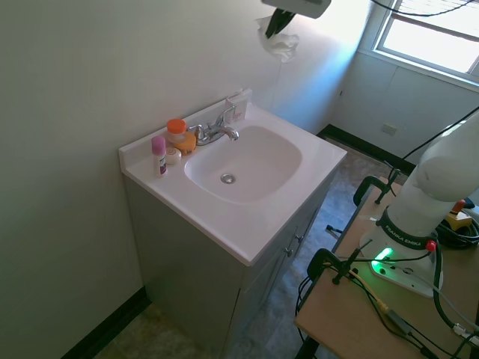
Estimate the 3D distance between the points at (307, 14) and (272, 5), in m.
0.12
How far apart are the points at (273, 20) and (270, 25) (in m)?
0.02
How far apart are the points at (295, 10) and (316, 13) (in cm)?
7.1
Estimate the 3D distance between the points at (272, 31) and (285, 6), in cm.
8.2
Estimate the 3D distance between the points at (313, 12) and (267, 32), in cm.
12.6
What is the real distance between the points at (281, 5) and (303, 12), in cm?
7.7
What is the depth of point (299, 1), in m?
0.73
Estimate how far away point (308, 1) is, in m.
0.74
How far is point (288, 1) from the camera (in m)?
0.71
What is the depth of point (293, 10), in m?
0.75
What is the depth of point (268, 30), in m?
0.81
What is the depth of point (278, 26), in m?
0.79
